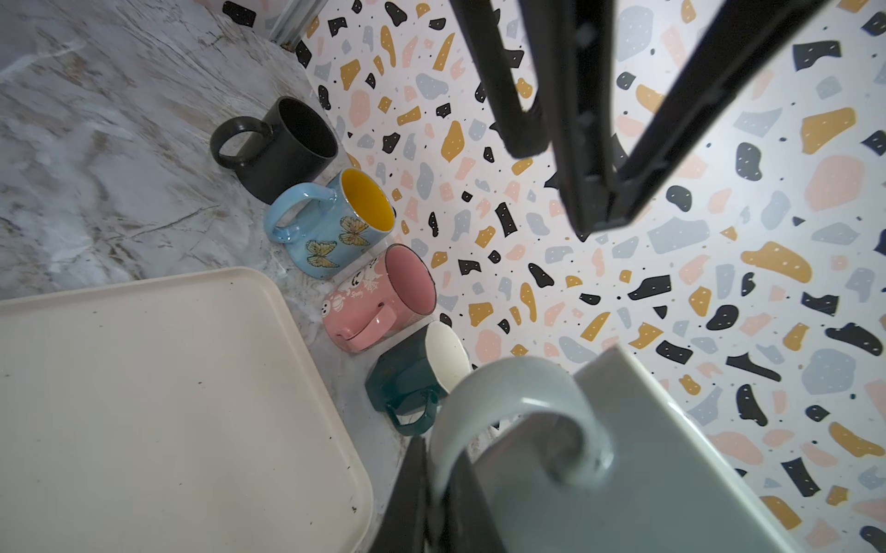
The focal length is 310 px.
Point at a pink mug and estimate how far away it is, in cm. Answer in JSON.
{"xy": [386, 298], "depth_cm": 32.3}
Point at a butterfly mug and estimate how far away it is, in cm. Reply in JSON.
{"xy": [346, 220], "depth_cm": 33.4}
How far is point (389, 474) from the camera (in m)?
0.359
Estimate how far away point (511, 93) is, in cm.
10.5
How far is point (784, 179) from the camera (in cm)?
40.1
